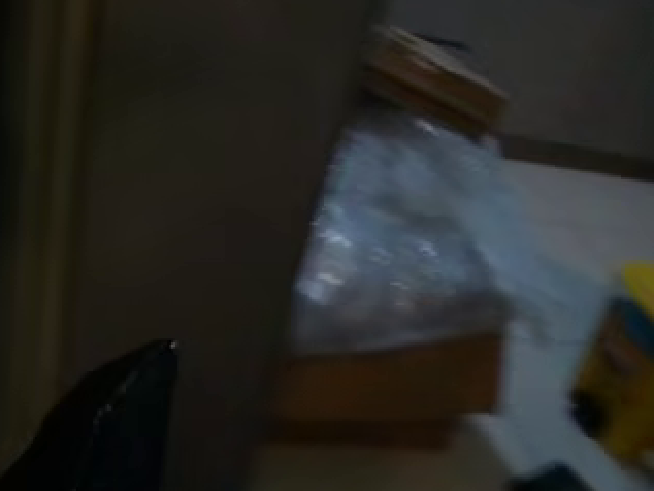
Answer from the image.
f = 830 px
Estimate the distance from the camera to the point at (485,118). Use inches.

Roughly 43.9 inches

Estimate the distance from the camera to the point at (454,135). Use inches.

Roughly 44.3 inches

Estimate the distance from the camera to the point at (438,314). Use inches.

Roughly 41.8 inches

Estimate the distance from the camera to the point at (395,149). Use inches.

Roughly 42.9 inches

Estimate the distance from the camera to the point at (415,147). Use inches.

Roughly 43.7 inches

Estimate the distance from the camera to the point at (419,279). Use inches.

Roughly 41.2 inches

